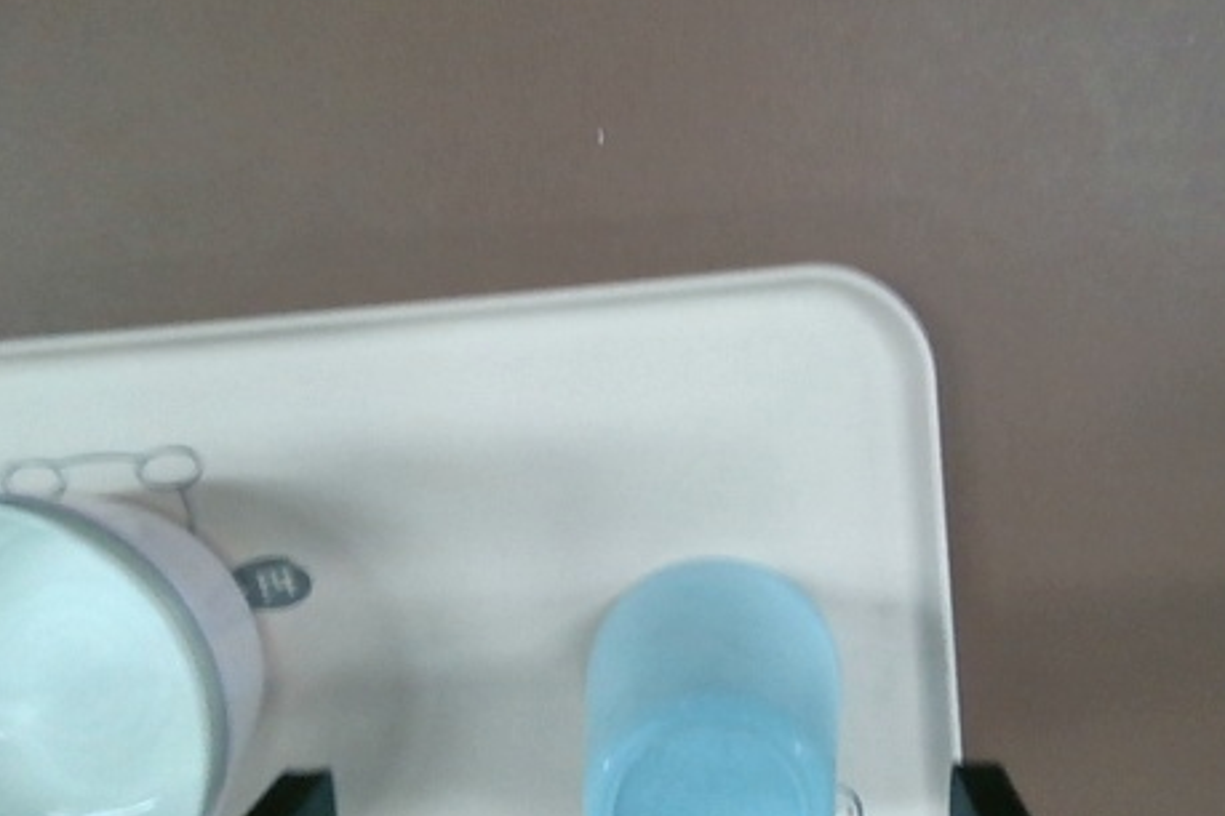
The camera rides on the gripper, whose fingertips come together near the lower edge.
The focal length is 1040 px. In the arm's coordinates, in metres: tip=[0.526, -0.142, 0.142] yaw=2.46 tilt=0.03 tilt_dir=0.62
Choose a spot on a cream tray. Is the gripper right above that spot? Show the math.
Cream tray: pixel (519, 409)
Where the gripper would land: (682, 549)
Gap right in the image ≈ -0.046 m
Gap up in the image ≈ 0.042 m
Image right, in the arm's axes = (cos(yaw), sin(yaw)) = (cos(2.46), sin(2.46)) = (-0.777, 0.630)
Image up, in the arm's axes = (-sin(yaw), cos(yaw)) = (-0.630, -0.777)
Move = gap right × image right + gap up × image up = -0.046 × (-0.777, 0.630) + 0.042 × (-0.630, -0.777) = (0.009, -0.062) m
Goal = tip + move = (0.526, -0.142) + (0.009, -0.062) = (0.535, -0.204) m
Distance to move = √(0.009² + (-0.062)²) = 0.063 m
Lined up (within 0.02 m)? 0.063 ≥ 0.02, so no
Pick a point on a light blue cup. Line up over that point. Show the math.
Light blue cup: pixel (716, 740)
Where the gripper would land: (682, 549)
Gap right in the image ≈ 0.010 m
Gap up in the image ≈ -0.020 m
Image right, in the arm's axes = (cos(yaw), sin(yaw)) = (cos(2.46), sin(2.46)) = (-0.777, 0.630)
Image up, in the arm's axes = (-sin(yaw), cos(yaw)) = (-0.630, -0.777)
Move = gap right × image right + gap up × image up = 0.010 × (-0.777, 0.630) + (-0.020) × (-0.630, -0.777) = (0.005, 0.022) m
Goal = tip + move = (0.526, -0.142) + (0.005, 0.022) = (0.531, -0.120) m
Distance to move = √(0.005² + 0.022²) = 0.023 m
Lined up already (within 0.02 m)? 0.023 ≥ 0.02, so no
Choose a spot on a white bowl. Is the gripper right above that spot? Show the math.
White bowl: pixel (25, 729)
Where the gripper would land: (682, 549)
Gap right in the image ≈ -0.190 m
Gap up in the image ≈ -0.046 m
Image right, in the arm's axes = (cos(yaw), sin(yaw)) = (cos(2.46), sin(2.46)) = (-0.777, 0.630)
Image up, in the arm's axes = (-sin(yaw), cos(yaw)) = (-0.630, -0.777)
Move = gap right × image right + gap up × image up = -0.190 × (-0.777, 0.630) + (-0.046) × (-0.630, -0.777) = (0.177, -0.084) m
Goal = tip + move = (0.526, -0.142) + (0.177, -0.084) = (0.703, -0.226) m
Distance to move = √(0.177² + (-0.084)²) = 0.196 m
Lined up (within 0.02 m)? 0.196 ≥ 0.02, so no
